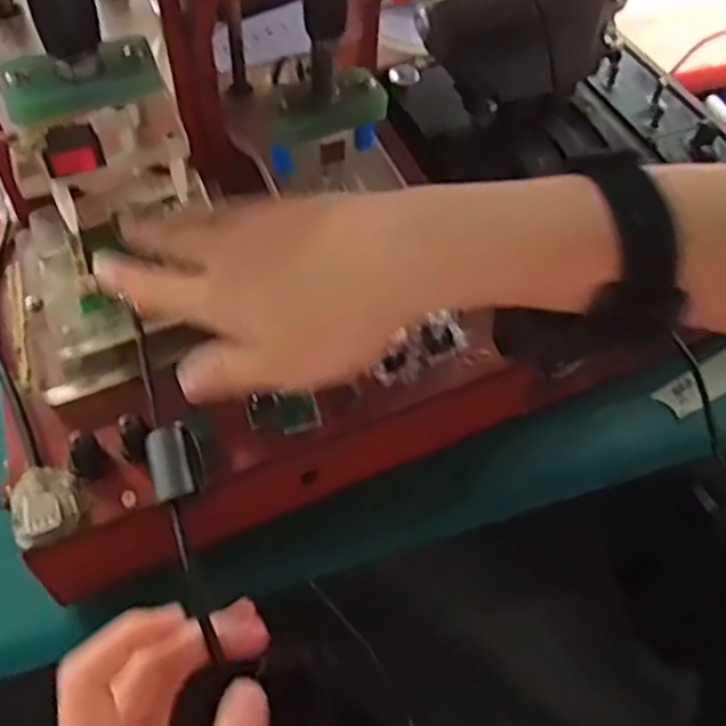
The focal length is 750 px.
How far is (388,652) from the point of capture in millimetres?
1105

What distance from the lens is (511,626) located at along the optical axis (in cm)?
106.0

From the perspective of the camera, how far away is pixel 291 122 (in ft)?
1.163

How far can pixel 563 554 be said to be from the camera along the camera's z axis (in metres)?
1.016

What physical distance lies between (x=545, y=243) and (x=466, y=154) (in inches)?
8.45

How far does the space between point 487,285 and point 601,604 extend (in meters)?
0.815

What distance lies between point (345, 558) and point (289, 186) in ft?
0.688

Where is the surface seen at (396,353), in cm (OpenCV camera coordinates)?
(1.6, -0.9, 38.0)

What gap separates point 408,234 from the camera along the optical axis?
0.286 m

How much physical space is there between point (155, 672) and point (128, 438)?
0.290 ft

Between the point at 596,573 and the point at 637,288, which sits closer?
the point at 637,288

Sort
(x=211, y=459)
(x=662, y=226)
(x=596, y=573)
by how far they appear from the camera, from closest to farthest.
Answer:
1. (x=662, y=226)
2. (x=211, y=459)
3. (x=596, y=573)

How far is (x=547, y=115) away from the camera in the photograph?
47.6cm

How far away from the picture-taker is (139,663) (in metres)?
0.319

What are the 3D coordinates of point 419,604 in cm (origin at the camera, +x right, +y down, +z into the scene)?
(7.3, 29.6, 110.6)

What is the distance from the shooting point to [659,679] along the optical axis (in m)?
0.981

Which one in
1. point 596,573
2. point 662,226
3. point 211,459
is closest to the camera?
point 662,226

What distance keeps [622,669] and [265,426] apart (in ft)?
2.588

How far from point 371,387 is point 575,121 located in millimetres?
236

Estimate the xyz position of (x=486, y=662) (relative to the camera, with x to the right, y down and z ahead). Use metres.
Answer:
(0.155, 0.354, 1.077)

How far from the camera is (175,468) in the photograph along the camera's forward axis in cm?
33.6

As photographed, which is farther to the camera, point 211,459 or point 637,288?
point 211,459
